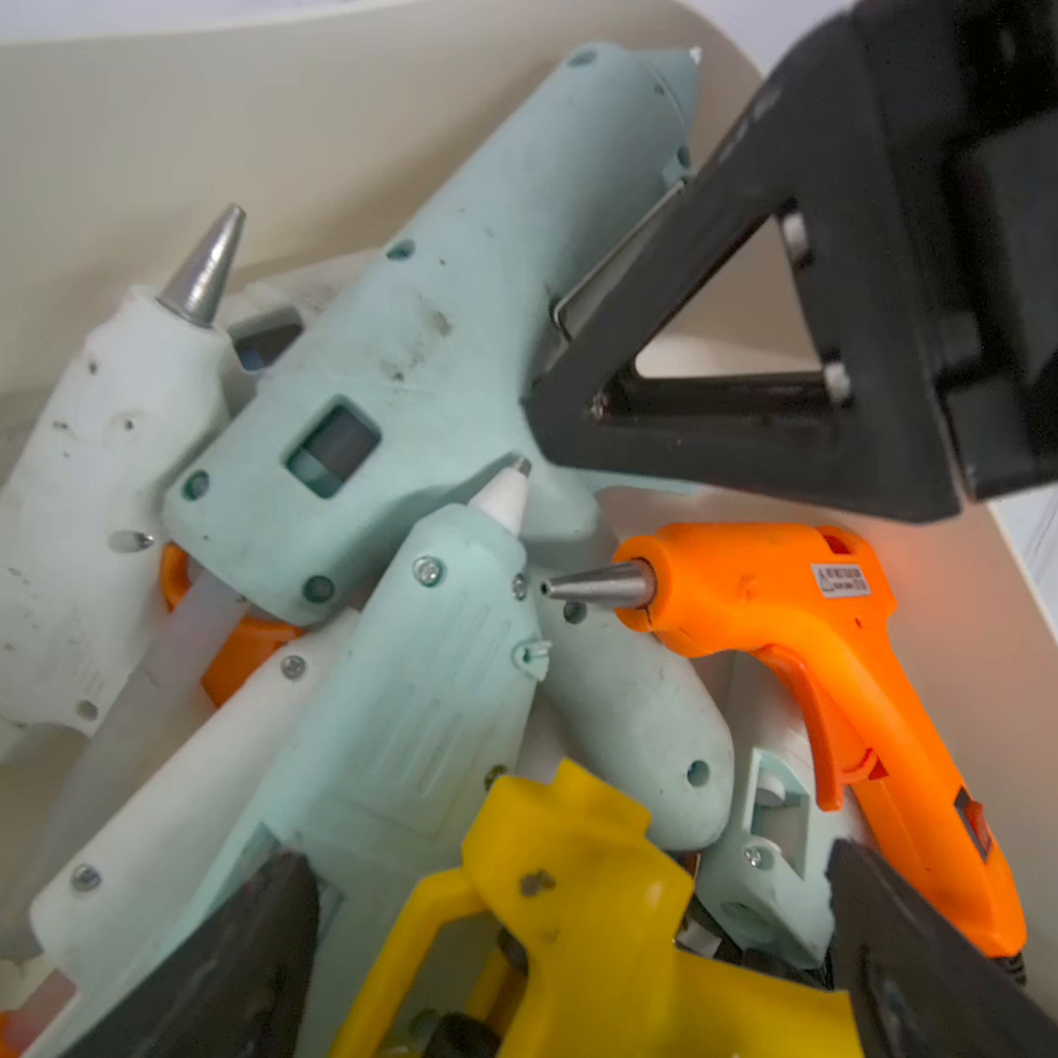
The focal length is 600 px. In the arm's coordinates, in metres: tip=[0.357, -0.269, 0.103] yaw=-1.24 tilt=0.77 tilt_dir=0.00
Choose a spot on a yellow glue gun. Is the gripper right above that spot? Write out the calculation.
Yellow glue gun: at (598, 977)
Where the gripper would land: (558, 872)
Gap right in the image ≈ -0.001 m
Gap up in the image ≈ -0.008 m
Image right, in the arm's axes = (cos(yaw), sin(yaw)) = (cos(-1.24), sin(-1.24)) = (0.325, -0.946)
Image up, in the arm's axes = (-sin(yaw), cos(yaw)) = (0.946, 0.325)
Move = gap right × image right + gap up × image up = -0.001 × (0.325, -0.946) + (-0.008) × (0.946, 0.325) = (-0.008, -0.002) m
Target = tip + move = (0.357, -0.269) + (-0.008, -0.002) = (0.349, -0.271) m
Length of the move = √((-0.008)² + (-0.002)²) = 0.008 m
Lined up (within 0.02 m)? 0.008 < 0.02, so yes
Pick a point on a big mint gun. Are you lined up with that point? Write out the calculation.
Big mint gun: at (414, 369)
Where the gripper would land: (558, 872)
Gap right in the image ≈ -0.026 m
Gap up in the image ≈ 0.084 m
Image right, in the arm's axes = (cos(yaw), sin(yaw)) = (cos(-1.24), sin(-1.24)) = (0.325, -0.946)
Image up, in the arm's axes = (-sin(yaw), cos(yaw)) = (0.946, 0.325)
Move = gap right × image right + gap up × image up = -0.026 × (0.325, -0.946) + 0.084 × (0.946, 0.325) = (0.071, 0.052) m
Target = tip + move = (0.357, -0.269) + (0.071, 0.052) = (0.428, -0.217) m
Length of the move = √(0.071² + 0.052²) = 0.088 m
Lined up (within 0.02 m)? 0.088 ≥ 0.02, so no
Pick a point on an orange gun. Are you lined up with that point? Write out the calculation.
Orange gun: at (783, 599)
Where the gripper would land: (558, 872)
Gap right in the image ≈ 0.055 m
Gap up in the image ≈ 0.044 m
Image right, in the arm's axes = (cos(yaw), sin(yaw)) = (cos(-1.24), sin(-1.24)) = (0.325, -0.946)
Image up, in the arm's axes = (-sin(yaw), cos(yaw)) = (0.946, 0.325)
Move = gap right × image right + gap up × image up = 0.055 × (0.325, -0.946) + 0.044 × (0.946, 0.325) = (0.059, -0.038) m
Target = tip + move = (0.357, -0.269) + (0.059, -0.038) = (0.416, -0.307) m
Length of the move = √(0.059² + (-0.038)²) = 0.070 m
Lined up (within 0.02 m)? 0.070 ≥ 0.02, so no
